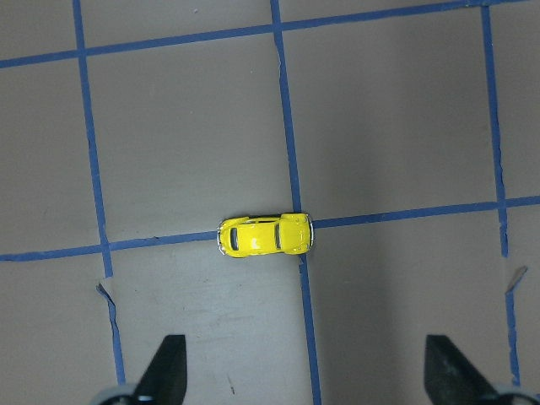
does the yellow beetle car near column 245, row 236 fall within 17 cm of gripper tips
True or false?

false

